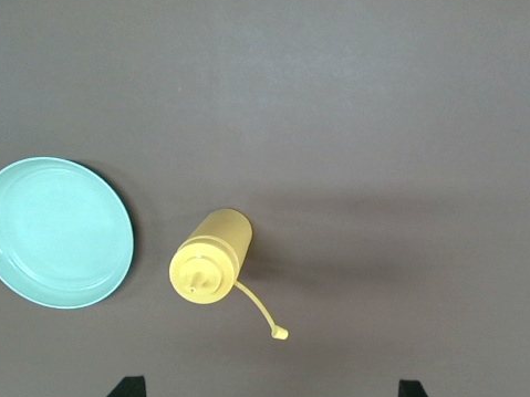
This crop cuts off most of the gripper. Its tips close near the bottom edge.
Find the distance between the yellow bottle at (205, 267) and the camera. Report lengths in inches. Just the number.
Answer:
15.6
How far to the side of the end effector does the yellow bottle at (205, 267) lie in inches?
Answer:
left 3.1
